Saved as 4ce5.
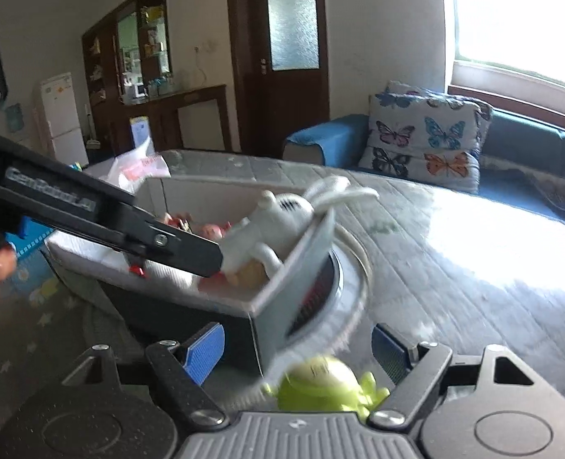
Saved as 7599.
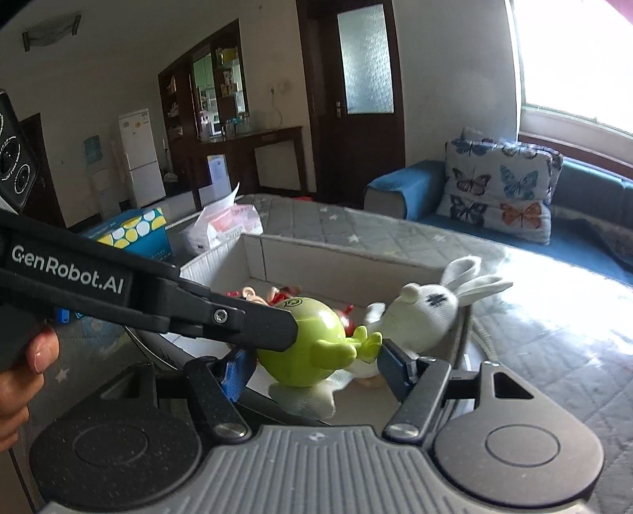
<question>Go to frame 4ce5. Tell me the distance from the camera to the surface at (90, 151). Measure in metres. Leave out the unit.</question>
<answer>3.80</answer>
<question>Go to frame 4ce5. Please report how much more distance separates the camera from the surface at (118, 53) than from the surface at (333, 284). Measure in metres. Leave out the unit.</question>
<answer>3.03</answer>
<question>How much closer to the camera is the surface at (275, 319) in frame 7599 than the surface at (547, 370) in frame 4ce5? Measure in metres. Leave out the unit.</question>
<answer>0.04</answer>
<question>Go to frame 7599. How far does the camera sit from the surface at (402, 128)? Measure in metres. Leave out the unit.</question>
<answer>1.77</answer>
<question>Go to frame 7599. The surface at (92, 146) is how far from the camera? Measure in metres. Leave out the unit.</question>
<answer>2.98</answer>
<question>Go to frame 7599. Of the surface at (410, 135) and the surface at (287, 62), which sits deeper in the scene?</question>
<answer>surface at (287, 62)</answer>
